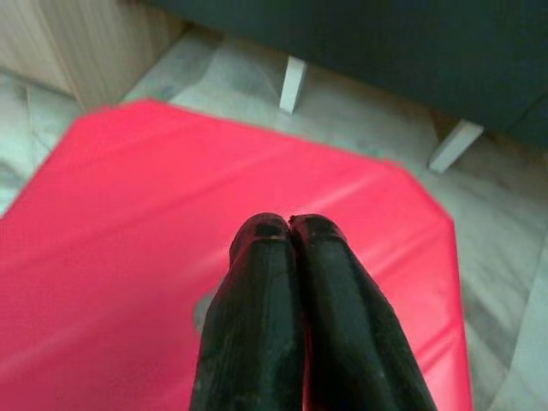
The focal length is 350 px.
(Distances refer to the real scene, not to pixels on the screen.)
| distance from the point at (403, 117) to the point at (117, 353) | 94.7 centimeters. |
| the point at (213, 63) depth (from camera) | 95.3 centimeters. |
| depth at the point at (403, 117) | 94.3 centimeters. |
